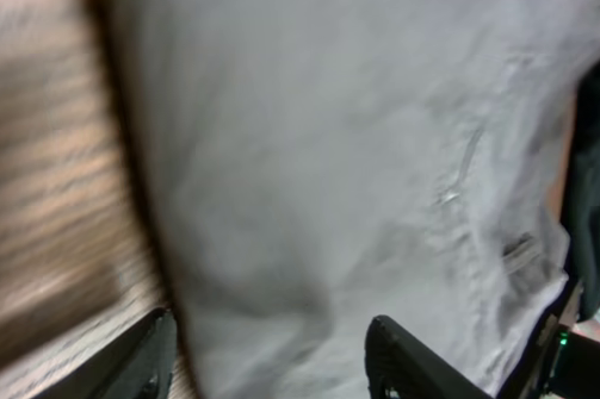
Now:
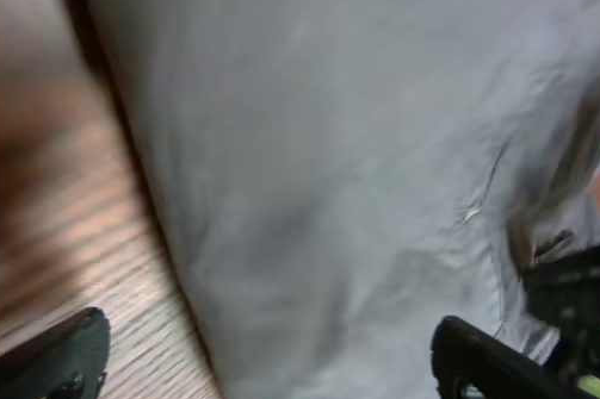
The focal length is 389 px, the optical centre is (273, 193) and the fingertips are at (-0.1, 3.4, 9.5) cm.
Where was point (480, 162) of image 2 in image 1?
[457, 143]
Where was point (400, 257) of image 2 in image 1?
[386, 228]
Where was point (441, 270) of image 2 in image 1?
[425, 248]
